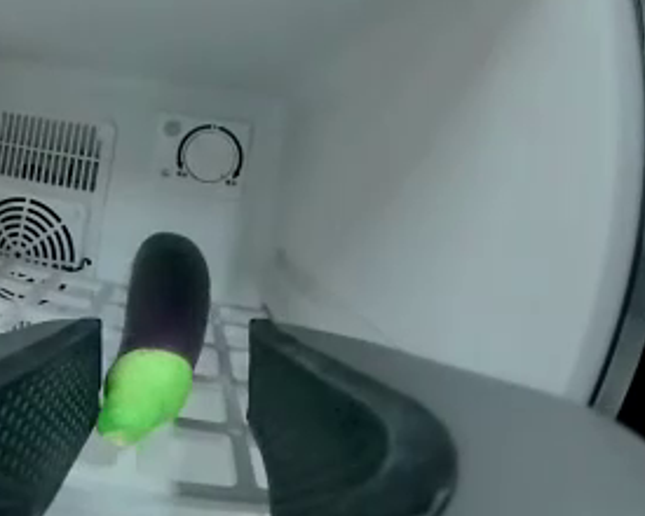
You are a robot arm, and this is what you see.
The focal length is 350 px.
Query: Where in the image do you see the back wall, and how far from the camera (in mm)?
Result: (125, 73), 182 mm
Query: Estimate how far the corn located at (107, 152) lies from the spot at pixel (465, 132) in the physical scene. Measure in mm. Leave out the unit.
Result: Corn not found
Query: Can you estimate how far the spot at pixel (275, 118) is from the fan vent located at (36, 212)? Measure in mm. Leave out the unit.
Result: 183
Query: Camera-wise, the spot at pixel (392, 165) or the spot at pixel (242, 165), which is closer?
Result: spot at pixel (392, 165)
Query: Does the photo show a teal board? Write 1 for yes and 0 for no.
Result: 0
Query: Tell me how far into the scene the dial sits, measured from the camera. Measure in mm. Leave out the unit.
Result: 223
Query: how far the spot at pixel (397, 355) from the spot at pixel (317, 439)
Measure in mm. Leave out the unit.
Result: 28
